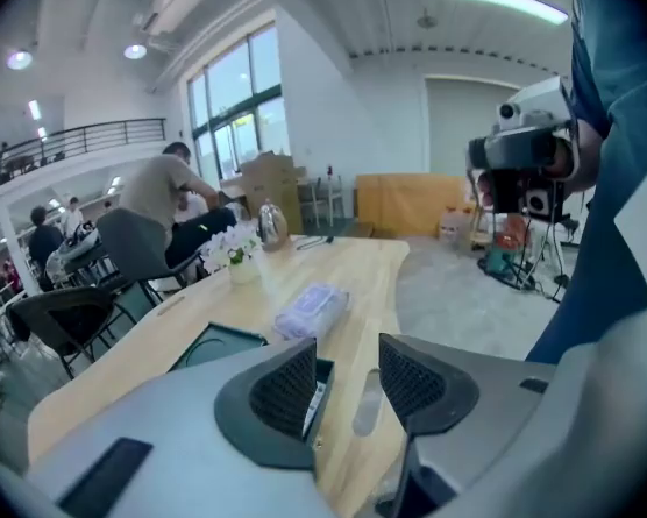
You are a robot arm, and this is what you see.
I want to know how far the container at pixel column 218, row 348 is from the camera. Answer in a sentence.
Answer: The camera is 0.29 m from the container at pixel column 218, row 348.
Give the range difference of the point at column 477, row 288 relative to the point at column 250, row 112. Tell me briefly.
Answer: Estimated -1.54 m.
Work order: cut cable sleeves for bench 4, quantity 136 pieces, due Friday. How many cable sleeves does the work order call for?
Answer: The work order calls for 136 pieces.
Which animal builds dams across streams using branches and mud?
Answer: The beaver builds dams from branches and mud.
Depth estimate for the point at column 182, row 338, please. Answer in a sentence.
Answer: I'd estimate 0.38 m.
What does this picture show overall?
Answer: A robot gripper is held over a light wooden table with white flowers and a soft plastic packet, in a large white-walled room with people in the background.
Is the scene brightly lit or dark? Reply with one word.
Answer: Bright
